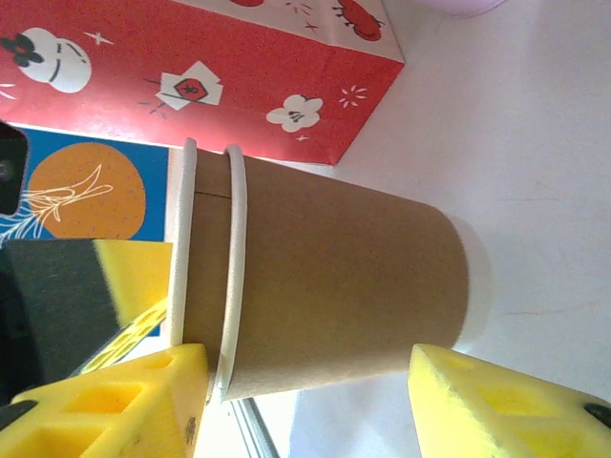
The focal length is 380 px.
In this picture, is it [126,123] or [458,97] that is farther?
[126,123]

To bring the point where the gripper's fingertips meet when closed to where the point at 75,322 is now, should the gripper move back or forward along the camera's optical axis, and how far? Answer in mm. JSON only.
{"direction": "forward", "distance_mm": 41}

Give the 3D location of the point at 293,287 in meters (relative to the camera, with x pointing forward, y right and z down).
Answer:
(0.097, -0.003, 0.015)

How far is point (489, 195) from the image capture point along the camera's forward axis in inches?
6.64

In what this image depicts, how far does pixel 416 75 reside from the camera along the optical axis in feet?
0.728

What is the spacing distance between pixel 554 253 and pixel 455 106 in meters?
0.090

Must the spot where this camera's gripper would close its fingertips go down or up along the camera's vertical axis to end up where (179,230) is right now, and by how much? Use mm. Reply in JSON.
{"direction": "up", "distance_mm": 33}

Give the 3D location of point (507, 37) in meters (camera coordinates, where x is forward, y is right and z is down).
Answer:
(0.164, 0.090, -0.084)

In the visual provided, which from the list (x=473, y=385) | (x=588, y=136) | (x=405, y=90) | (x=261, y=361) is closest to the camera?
(x=473, y=385)

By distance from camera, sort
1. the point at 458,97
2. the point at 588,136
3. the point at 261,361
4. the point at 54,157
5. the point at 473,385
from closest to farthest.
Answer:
the point at 473,385 < the point at 261,361 < the point at 588,136 < the point at 458,97 < the point at 54,157

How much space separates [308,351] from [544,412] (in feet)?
0.181

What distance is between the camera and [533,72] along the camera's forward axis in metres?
0.151

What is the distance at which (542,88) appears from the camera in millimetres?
147

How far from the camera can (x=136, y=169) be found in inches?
22.94

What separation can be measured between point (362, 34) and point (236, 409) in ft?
1.989

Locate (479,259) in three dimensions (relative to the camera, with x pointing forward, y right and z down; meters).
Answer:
(0.172, 0.081, 0.014)

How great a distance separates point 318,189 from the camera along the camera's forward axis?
11.6cm

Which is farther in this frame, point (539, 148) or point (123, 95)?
point (123, 95)

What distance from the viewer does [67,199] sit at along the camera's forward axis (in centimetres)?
55.3

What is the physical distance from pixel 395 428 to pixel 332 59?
22.3 cm

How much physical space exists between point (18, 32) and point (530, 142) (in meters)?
0.239

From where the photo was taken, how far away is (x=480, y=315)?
170 mm

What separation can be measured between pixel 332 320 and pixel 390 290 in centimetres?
2.1

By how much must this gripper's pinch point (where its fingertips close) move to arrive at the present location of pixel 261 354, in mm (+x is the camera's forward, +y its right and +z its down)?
(1, -12, -2)

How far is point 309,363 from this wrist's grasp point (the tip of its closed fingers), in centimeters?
1.1

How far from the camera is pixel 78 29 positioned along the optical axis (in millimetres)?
182

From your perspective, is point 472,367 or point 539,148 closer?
point 472,367
